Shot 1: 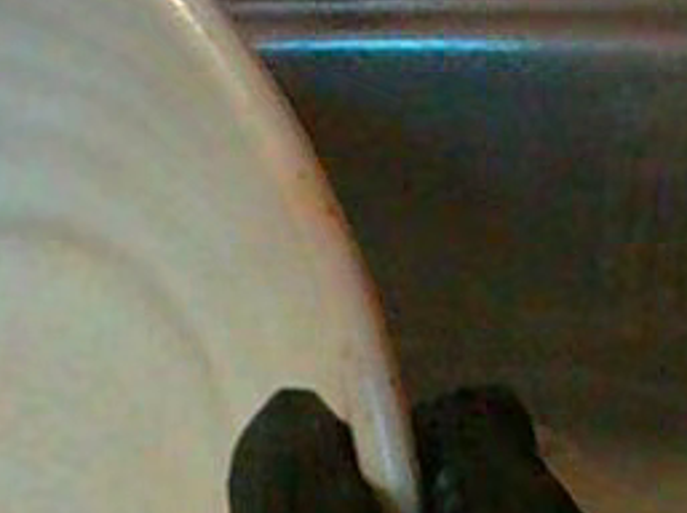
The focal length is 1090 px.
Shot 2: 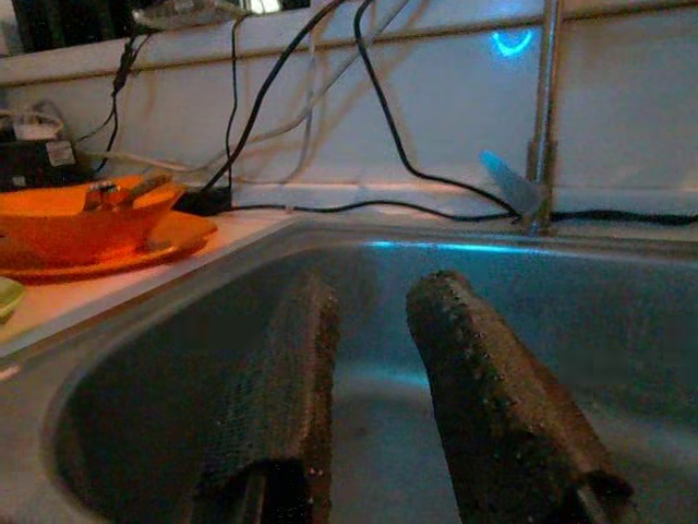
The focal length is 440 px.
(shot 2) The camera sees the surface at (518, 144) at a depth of 45.0 cm.
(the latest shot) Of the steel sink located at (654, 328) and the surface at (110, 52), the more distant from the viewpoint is the surface at (110, 52).
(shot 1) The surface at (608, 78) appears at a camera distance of 32.3 cm.
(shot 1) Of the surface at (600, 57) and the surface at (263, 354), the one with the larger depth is the surface at (600, 57).
